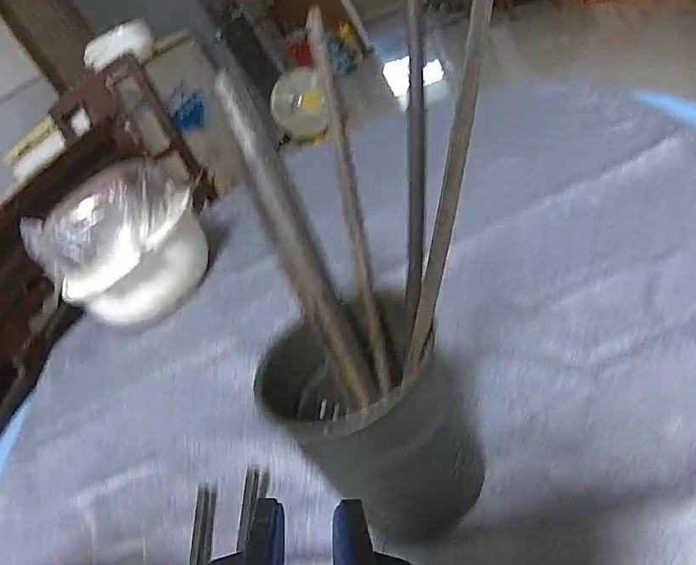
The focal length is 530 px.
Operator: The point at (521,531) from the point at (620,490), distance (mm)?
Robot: Roughly 51 mm in a straight line.
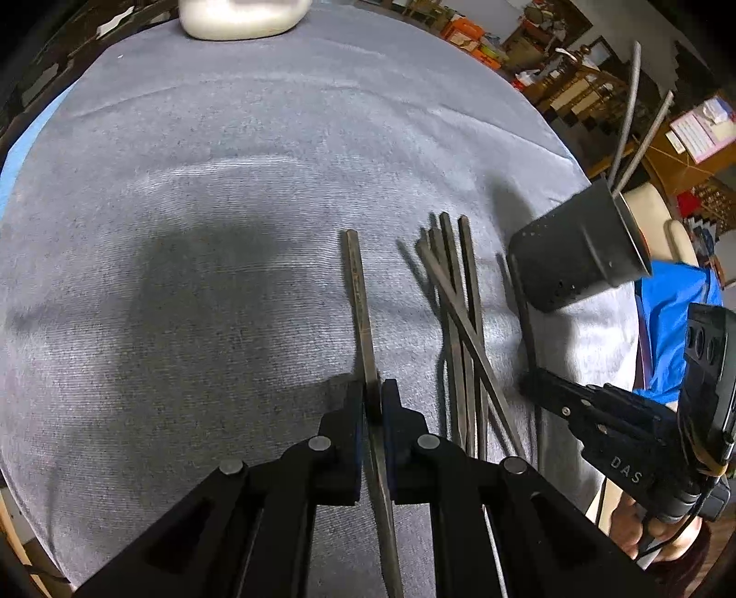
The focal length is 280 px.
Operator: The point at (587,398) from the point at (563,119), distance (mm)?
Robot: Roughly 3375 mm in a straight line.
